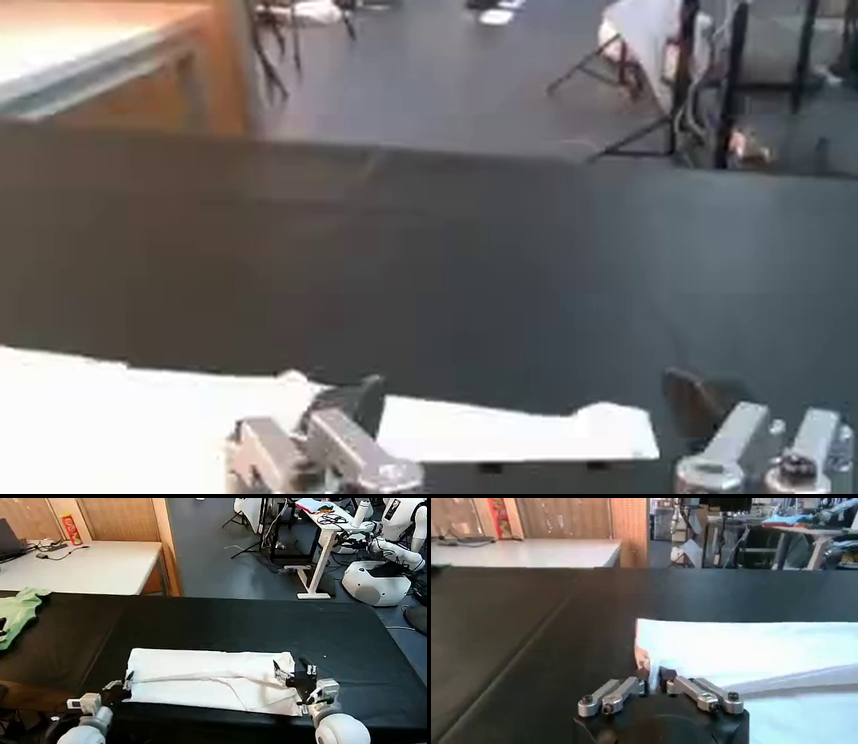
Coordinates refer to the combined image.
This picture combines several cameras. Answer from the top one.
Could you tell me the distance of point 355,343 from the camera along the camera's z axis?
39.9cm

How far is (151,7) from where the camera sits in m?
1.259

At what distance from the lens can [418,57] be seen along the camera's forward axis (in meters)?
4.052

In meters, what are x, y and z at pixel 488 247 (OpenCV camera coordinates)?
(0.040, 0.000, 0.482)

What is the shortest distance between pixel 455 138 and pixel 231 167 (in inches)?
93.19

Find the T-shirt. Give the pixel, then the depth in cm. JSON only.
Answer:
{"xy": [488, 434], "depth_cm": 33.4}

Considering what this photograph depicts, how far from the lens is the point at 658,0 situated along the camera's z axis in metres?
3.246

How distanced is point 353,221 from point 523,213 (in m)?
0.119

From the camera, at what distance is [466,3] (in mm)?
5334

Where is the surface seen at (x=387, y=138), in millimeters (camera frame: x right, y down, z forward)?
(-161, -437, 2972)

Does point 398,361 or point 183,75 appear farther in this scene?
point 183,75

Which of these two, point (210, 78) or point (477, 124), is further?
point (477, 124)

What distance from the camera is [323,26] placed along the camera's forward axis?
15.621 feet

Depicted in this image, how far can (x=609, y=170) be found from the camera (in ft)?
1.898

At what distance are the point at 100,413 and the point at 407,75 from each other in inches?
139.57

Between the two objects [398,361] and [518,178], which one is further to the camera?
[518,178]

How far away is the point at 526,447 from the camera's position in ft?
1.068

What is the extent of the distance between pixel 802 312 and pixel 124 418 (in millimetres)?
351
